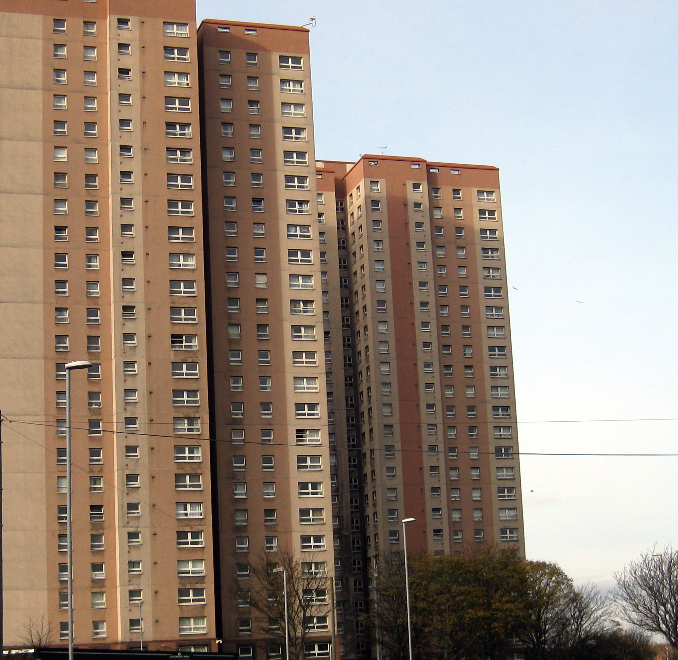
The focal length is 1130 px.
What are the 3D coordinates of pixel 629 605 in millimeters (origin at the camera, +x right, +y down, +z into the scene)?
(17821, 16900, 69262)

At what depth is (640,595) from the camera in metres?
68.2

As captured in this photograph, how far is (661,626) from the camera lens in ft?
218

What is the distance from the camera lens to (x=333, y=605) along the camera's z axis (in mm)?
73009

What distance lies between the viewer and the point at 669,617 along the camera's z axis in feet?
217

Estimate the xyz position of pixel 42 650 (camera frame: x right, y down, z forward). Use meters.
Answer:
(-14.67, 15.87, 55.27)

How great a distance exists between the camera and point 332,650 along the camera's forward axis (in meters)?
78.2

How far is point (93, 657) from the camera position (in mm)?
59992

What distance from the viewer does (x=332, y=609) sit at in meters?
78.5

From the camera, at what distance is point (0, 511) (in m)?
33.0

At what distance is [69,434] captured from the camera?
4227cm

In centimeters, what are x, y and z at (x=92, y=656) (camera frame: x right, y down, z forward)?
(-1321, 1754, 5993)
